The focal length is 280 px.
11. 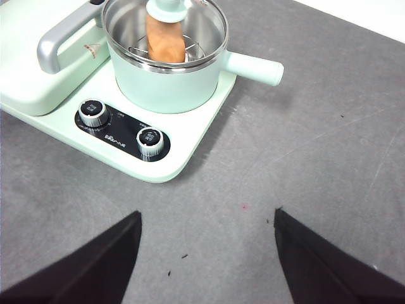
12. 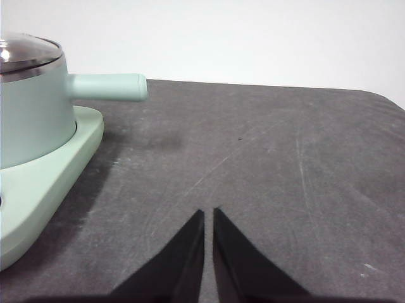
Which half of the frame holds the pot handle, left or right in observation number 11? right
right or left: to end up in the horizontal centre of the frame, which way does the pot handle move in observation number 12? right
